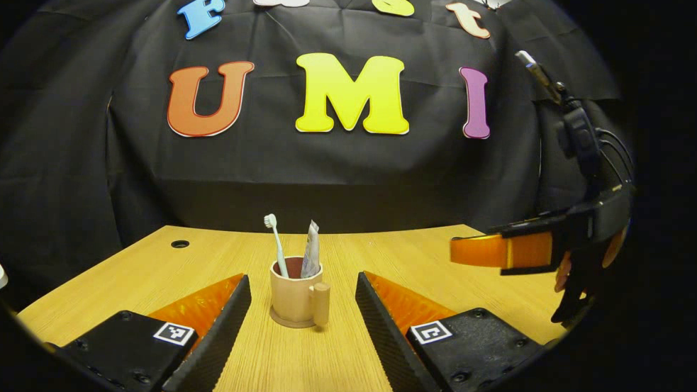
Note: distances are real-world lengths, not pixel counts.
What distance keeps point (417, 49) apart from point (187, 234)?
1.06 m

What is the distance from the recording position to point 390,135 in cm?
66.0

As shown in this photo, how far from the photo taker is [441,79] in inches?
26.36

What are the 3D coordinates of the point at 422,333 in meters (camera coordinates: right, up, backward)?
(0.035, -0.065, -0.076)

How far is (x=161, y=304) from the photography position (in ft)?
0.79

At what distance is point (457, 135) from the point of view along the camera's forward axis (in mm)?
707

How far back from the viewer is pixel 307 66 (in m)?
0.58

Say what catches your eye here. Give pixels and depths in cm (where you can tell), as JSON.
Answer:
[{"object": "toothpaste", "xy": [310, 249]}, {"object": "bench", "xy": [422, 257], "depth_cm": 55.5}, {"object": "round coaster", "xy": [283, 322], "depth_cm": 28.3}, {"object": "square tags", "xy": [174, 333], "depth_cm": 5.5}, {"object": "cup", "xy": [297, 296], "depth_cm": 27.0}]

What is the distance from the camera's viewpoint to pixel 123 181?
1.472 feet

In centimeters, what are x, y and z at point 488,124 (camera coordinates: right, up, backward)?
(57.0, 29.8, -72.9)

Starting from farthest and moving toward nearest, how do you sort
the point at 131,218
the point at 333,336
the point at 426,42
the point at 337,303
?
the point at 426,42
the point at 131,218
the point at 337,303
the point at 333,336

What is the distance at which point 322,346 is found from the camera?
246 millimetres

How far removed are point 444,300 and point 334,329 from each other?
0.722 ft

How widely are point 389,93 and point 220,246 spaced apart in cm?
71.2

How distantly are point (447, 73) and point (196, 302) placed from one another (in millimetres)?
936

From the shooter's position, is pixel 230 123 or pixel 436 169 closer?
pixel 230 123

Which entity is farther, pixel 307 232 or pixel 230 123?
pixel 307 232

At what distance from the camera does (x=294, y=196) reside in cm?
63.6
